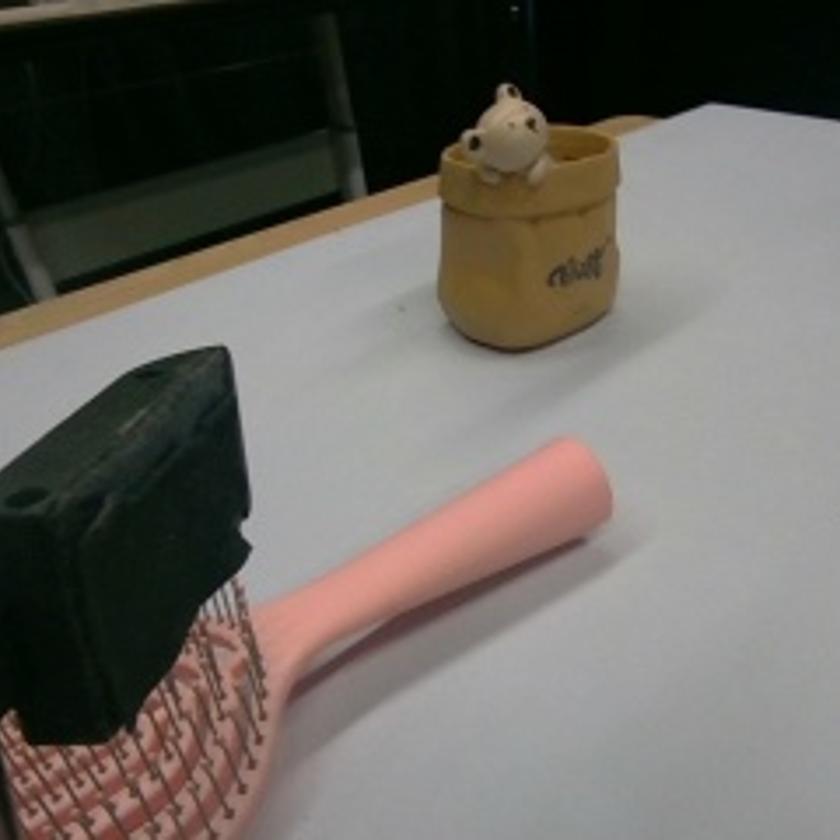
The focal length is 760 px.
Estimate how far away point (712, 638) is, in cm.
20.0
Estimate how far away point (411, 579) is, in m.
0.198
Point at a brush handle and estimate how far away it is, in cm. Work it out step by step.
Pixel: (540, 502)
Endpoints: (267, 659), (601, 468)
Apparent size = √((601 − 267)² + (659 − 468)²) = 385 px
Actual size ≈ 10.4 cm
Distance = focal length × actual size ÷ apparent size = 760 × 10.4 ÷ 385 = 20.5 cm
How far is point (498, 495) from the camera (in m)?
0.214
